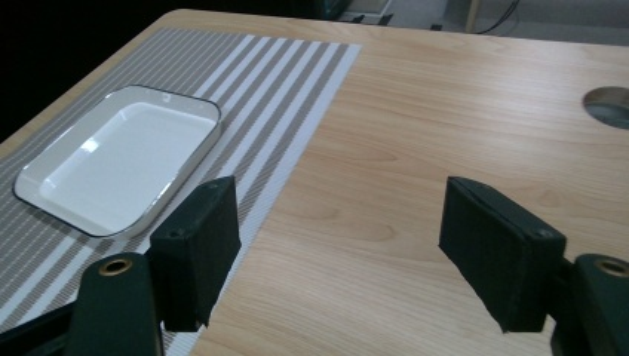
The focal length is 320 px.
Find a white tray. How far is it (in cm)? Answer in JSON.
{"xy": [106, 177], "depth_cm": 28.9}
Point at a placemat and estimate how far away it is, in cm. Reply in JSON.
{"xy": [272, 77], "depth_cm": 34.0}
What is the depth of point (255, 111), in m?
0.312
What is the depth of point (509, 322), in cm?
7.2
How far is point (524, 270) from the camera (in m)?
0.067
